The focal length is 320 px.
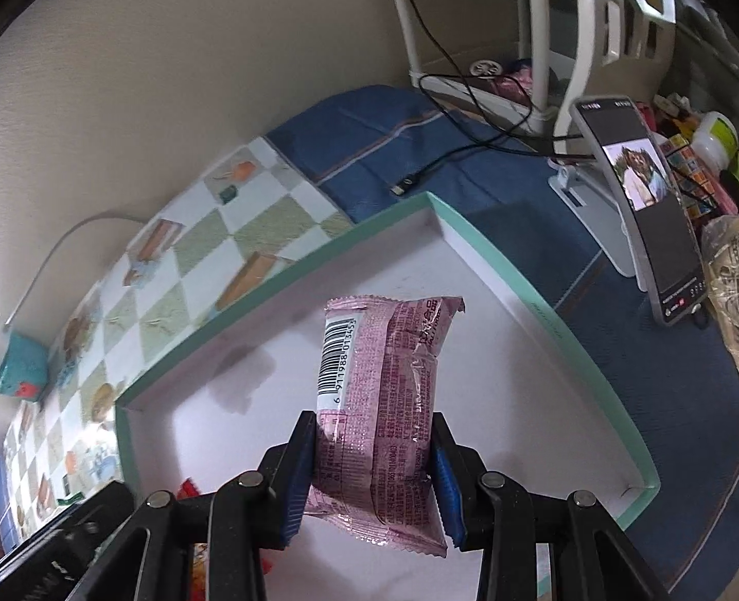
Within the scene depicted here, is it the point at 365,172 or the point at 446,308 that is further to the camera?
the point at 365,172

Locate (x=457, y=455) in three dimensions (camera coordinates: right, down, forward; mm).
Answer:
(26, 45, 82)

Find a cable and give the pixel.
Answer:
[408, 181]

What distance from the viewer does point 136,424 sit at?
7.56 inches

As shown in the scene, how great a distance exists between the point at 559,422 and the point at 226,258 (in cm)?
28.4

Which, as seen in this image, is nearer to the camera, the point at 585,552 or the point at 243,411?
the point at 585,552

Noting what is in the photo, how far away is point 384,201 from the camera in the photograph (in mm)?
252

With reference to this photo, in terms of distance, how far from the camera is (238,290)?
0.24m

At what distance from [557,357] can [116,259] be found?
1.591 feet

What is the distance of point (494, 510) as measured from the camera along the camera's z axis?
5.8 cm

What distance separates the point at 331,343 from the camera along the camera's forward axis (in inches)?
4.45

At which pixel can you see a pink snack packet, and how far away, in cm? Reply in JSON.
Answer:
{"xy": [388, 385], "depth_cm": 9.9}

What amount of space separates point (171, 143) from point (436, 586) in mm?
494

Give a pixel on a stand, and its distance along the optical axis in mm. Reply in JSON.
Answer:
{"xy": [596, 220], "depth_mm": 200}

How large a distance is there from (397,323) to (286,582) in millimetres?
170

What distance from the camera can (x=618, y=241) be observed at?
0.607 feet

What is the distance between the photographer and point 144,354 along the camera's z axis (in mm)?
239

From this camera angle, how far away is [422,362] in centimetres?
10.3

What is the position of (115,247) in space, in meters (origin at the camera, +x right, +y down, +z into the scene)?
(-0.348, -0.085, 0.330)

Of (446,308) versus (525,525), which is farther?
(446,308)
